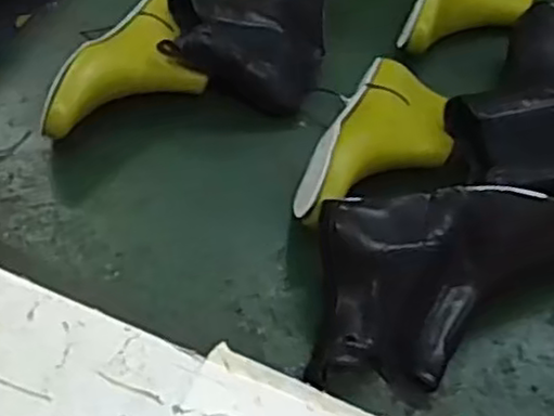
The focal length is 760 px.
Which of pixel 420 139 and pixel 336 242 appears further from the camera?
pixel 420 139

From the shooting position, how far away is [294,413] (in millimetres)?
541

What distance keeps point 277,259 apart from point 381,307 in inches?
4.80

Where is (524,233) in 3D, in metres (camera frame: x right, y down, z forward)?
(0.209, 0.021, 0.646)

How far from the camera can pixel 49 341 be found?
1.810 ft

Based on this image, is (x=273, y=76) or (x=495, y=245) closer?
(x=495, y=245)

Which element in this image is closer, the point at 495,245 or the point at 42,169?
the point at 495,245

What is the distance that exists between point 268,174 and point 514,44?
1.112 feet

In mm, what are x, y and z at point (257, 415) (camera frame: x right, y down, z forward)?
(-14, 146, 535)

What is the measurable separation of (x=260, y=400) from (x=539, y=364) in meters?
0.244

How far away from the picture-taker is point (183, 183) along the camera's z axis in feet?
2.336

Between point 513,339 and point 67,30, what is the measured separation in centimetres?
58.9

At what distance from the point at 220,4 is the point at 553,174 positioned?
367 millimetres

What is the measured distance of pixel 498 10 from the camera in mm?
875

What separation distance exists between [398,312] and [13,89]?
462mm

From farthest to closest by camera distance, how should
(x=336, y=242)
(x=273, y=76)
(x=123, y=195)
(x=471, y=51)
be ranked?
(x=471, y=51), (x=273, y=76), (x=123, y=195), (x=336, y=242)

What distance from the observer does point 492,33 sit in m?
0.893

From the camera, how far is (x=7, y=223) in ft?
2.181

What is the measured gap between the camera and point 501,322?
2.135 feet

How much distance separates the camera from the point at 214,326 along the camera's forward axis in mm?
621

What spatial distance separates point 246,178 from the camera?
72.0 cm

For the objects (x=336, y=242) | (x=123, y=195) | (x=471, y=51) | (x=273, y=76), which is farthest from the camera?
(x=471, y=51)

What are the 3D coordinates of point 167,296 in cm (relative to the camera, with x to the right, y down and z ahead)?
(-9.2, 7.4, 63.6)
